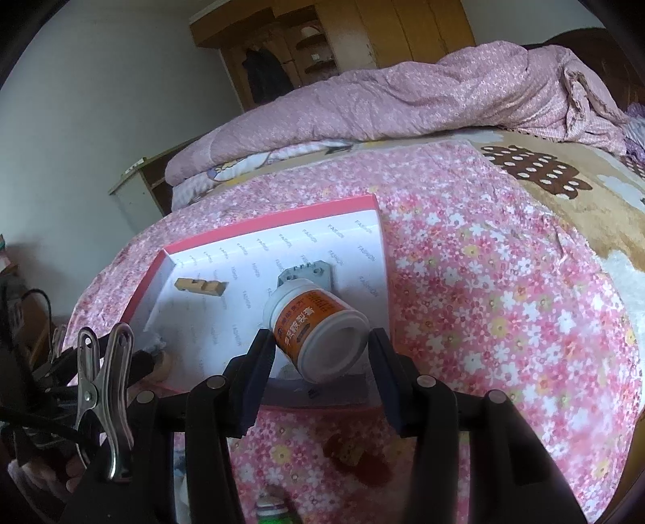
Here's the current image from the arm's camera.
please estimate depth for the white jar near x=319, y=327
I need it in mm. Around 99 mm
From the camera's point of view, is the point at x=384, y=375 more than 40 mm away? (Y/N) Y
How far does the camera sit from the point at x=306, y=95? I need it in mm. Around 657 mm
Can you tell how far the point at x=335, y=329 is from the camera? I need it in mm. Around 102 mm
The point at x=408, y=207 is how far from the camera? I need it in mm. Around 218 mm
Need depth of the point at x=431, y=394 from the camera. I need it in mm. Around 67 mm
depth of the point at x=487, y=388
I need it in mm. Around 108 mm
